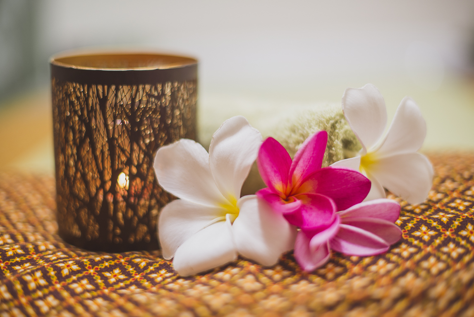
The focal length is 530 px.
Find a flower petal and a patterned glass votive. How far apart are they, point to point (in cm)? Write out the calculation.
Flower petal: pixel (233, 154), depth: about 24.7 cm
Patterned glass votive: pixel (116, 143), depth: about 28.6 cm
Gap in the image plane: about 6.4 cm
Depth gap = 28.6 - 24.7 = 3.9 cm
Distance = sqrt(gap in the image plane^2 + depth gap^2) = sqrt(6.4^2 + 3.9^2) = 7.5 cm
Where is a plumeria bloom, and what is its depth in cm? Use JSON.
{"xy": [217, 203], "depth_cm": 26.3}
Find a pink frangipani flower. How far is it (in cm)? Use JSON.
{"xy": [307, 184], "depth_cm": 25.0}
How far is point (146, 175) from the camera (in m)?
0.293
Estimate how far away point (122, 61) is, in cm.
36.3
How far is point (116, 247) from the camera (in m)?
0.299
